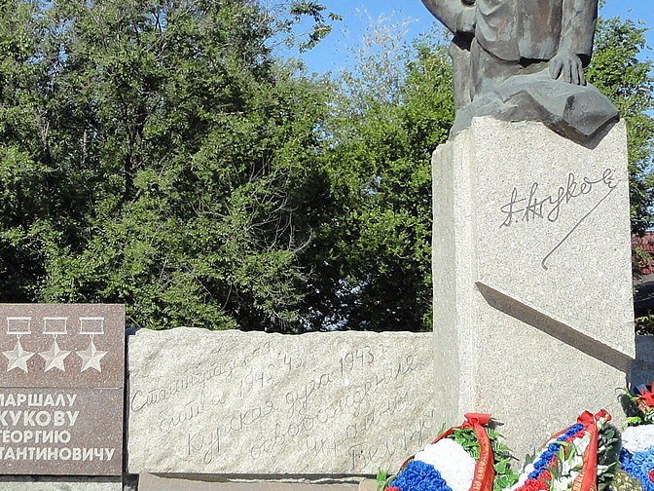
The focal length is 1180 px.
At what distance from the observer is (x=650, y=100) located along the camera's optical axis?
3094 centimetres

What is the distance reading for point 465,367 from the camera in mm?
7215

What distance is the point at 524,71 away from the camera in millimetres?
7583

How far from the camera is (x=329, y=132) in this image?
1053 inches

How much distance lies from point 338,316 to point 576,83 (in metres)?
19.0

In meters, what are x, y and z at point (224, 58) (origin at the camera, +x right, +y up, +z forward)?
(-1.94, 3.50, 21.96)

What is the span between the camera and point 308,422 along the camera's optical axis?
8.60 metres

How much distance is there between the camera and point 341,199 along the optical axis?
954 inches

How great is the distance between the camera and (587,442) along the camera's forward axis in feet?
21.3

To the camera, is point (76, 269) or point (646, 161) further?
point (646, 161)

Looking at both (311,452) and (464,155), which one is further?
(311,452)

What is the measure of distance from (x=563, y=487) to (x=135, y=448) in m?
3.36

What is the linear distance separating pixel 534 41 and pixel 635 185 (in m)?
23.8

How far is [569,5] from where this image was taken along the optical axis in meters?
7.61

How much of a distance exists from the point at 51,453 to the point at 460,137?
367cm

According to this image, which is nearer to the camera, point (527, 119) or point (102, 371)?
point (527, 119)

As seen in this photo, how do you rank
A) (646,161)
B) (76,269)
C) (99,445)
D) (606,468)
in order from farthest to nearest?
(646,161) → (76,269) → (99,445) → (606,468)

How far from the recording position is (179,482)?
14728 millimetres

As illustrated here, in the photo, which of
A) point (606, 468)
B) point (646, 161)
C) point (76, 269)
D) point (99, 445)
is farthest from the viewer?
point (646, 161)

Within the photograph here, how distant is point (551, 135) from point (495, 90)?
0.49 meters

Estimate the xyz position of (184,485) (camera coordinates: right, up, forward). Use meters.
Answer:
(-1.72, -2.87, 14.19)

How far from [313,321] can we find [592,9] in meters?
18.6

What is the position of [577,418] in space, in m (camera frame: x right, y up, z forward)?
(1.43, -0.99, 7.07)
